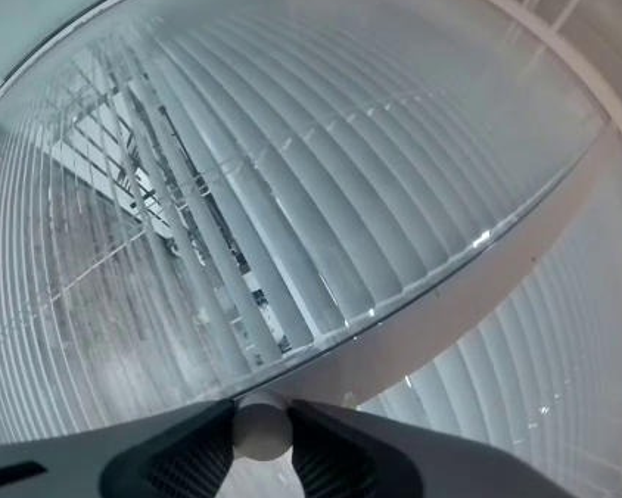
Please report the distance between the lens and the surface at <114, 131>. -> Estimated at 184 mm.
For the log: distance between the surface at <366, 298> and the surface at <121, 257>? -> Around 190 mm, point to point.
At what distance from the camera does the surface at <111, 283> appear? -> About 131 mm from the camera.
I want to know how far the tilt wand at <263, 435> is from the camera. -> 78 mm from the camera.
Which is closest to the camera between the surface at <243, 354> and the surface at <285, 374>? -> The surface at <285, 374> is closer.
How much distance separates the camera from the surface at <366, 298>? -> 144 mm.
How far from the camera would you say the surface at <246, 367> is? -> Estimated at 122 mm.
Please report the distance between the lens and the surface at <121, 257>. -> It's 140 mm away.
